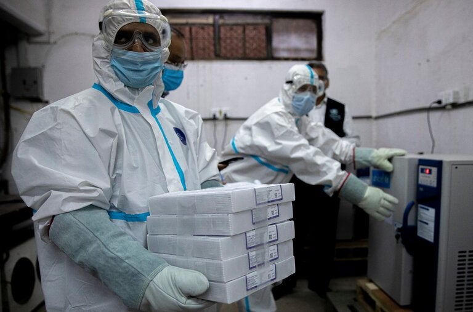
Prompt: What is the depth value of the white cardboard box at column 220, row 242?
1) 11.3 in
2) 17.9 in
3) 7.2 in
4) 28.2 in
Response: 4

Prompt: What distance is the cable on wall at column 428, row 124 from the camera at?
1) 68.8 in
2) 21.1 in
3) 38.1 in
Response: 1

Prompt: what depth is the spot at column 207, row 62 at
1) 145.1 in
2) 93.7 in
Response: 2

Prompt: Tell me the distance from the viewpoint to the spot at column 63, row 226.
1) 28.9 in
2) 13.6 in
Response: 1

